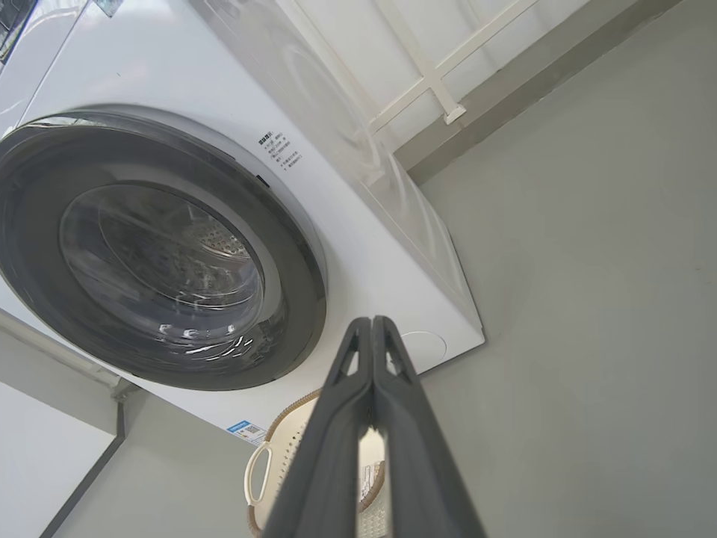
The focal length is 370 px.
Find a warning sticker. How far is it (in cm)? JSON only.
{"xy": [275, 143], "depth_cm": 40.6}
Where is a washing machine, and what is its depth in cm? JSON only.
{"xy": [143, 181], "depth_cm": 40.0}
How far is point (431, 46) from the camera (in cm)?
108.7
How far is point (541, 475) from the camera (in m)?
0.432
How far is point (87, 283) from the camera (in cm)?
54.8
